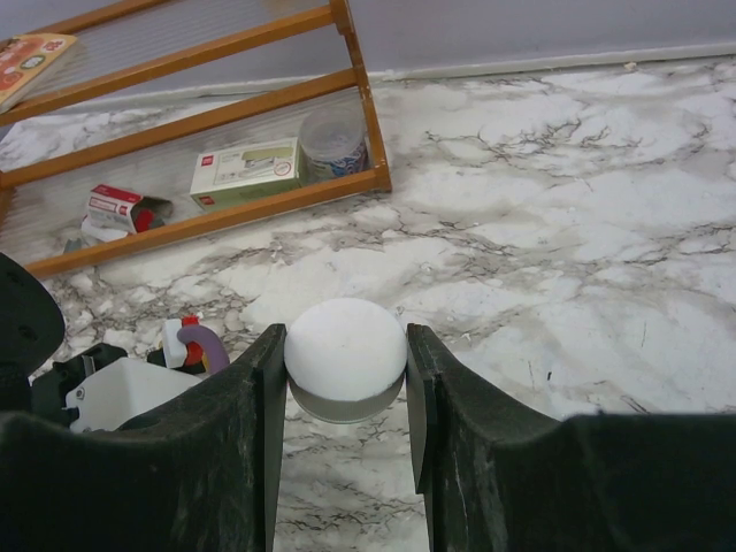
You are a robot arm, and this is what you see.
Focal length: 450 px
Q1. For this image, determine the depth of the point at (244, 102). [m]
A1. 0.535 metres.

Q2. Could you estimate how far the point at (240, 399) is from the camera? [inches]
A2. 3.4 inches.

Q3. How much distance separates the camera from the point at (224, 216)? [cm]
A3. 43.0 centimetres.

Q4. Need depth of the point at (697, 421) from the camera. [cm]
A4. 3.4 centimetres.

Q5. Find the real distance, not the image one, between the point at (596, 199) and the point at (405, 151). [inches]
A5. 7.3 inches.

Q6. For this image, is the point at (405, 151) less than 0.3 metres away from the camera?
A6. No.

